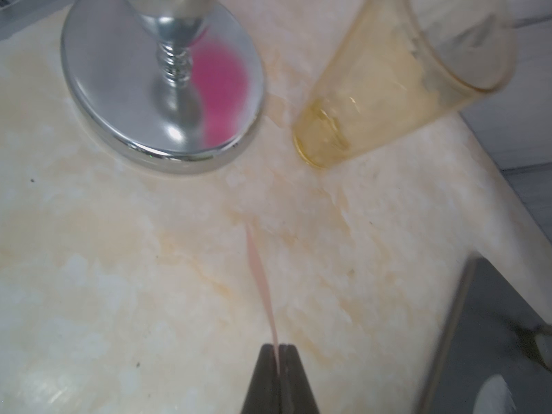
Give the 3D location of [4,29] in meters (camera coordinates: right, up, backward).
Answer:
(-0.188, 0.115, -0.159)

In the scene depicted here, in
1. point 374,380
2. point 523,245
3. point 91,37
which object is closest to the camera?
point 91,37

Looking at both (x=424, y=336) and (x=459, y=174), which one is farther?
(x=459, y=174)

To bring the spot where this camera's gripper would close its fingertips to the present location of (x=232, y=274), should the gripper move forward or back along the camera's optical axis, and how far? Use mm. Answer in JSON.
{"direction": "forward", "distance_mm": 94}

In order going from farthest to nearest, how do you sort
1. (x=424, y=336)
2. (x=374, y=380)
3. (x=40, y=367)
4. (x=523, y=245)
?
(x=523, y=245)
(x=424, y=336)
(x=374, y=380)
(x=40, y=367)

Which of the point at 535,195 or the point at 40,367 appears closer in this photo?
the point at 40,367

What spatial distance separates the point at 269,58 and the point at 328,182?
13.0 cm

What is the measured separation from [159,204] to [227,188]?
54mm

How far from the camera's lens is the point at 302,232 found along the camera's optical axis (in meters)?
0.22

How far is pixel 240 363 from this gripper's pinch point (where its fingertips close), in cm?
10.9

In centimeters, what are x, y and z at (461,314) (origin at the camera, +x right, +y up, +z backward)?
(20.3, -11.1, -25.8)

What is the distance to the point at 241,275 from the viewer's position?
190 mm

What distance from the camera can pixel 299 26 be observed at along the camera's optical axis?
0.25 m

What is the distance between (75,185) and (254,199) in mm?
130

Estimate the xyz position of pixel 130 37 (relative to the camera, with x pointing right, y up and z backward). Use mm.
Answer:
(-106, 115, -169)

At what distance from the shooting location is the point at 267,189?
8.29 inches

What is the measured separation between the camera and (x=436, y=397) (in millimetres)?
230

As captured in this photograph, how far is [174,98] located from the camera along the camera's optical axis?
0.565 feet

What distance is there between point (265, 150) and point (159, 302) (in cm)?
14.6

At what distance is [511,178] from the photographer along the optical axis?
1.180 ft

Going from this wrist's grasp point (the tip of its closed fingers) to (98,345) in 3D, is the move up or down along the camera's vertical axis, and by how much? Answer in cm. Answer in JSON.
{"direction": "down", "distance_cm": 3.4}

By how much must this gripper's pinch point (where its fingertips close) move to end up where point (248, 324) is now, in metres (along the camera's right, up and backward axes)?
(-0.019, -0.037, -0.093)

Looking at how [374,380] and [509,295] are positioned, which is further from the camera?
[509,295]

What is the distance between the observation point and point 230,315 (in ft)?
0.60

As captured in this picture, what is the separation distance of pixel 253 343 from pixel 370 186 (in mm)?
185

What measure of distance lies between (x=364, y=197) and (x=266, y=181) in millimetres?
110

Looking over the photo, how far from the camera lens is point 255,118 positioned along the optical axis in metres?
0.20
